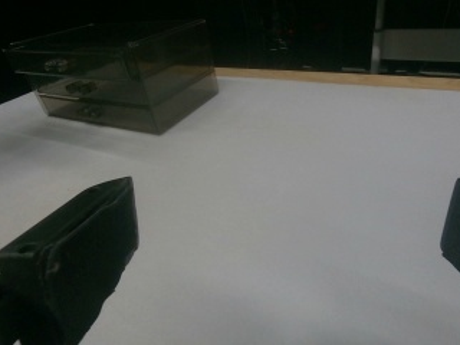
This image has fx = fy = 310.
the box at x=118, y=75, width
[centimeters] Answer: 26.0 centimetres
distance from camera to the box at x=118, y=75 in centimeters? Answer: 34.6 centimetres
